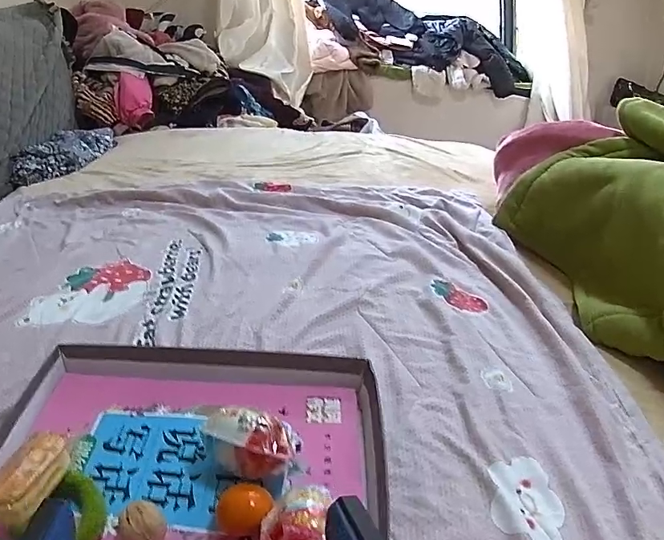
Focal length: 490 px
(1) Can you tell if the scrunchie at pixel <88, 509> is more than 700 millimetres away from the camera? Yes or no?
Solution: No.
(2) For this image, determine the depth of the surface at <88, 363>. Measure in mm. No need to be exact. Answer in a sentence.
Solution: From where the picture was taken, the surface at <88, 363> is about 428 millimetres away.
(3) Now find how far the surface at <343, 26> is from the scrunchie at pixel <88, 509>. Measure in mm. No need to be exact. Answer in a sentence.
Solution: Between the scrunchie at pixel <88, 509> and the surface at <343, 26>, the distance is 2869 millimetres.
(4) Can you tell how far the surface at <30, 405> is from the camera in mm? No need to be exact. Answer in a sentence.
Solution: From the viewpoint of this photo, the surface at <30, 405> is 361 millimetres away.
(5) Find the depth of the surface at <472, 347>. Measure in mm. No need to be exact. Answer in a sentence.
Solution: The surface at <472, 347> has a depth from the camera of 515 millimetres.
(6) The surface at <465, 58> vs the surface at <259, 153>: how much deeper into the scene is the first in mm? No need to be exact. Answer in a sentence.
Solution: Along the viewing axis, the surface at <465, 58> lies beyond the surface at <259, 153> by 1333 millimetres.
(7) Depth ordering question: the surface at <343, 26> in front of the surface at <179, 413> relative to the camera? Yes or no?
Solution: No.
